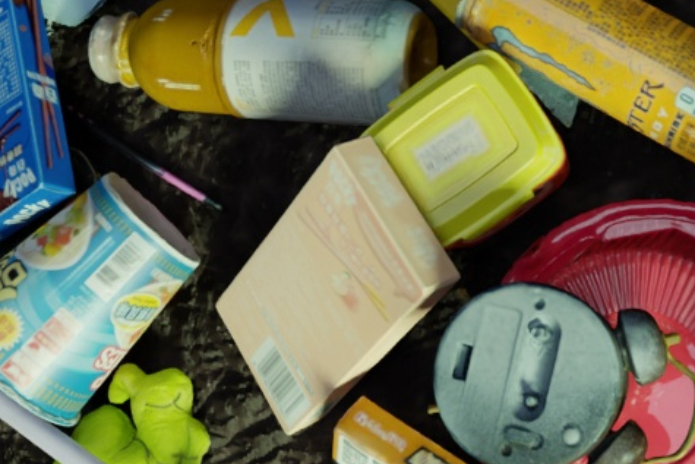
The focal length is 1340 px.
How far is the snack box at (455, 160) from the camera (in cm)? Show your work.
Endpoints: (425, 77), (521, 215)
Physical span ~ 8.4 cm
Span in the image = sqrt((521 - 425)**2 + (215 - 77)**2) = 168 px
Depth = focal length * physical span / span in the image = 1340 * 8.4 / 168 = 67.0 cm
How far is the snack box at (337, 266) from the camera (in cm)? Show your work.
Endpoints: (413, 200), (248, 366)
Physical span ~ 11.6 cm
Span in the image = sqrt((413 - 248)**2 + (366 - 200)**2) = 234 px
Depth = focal length * physical span / span in the image = 1340 * 11.6 / 234 = 66.4 cm
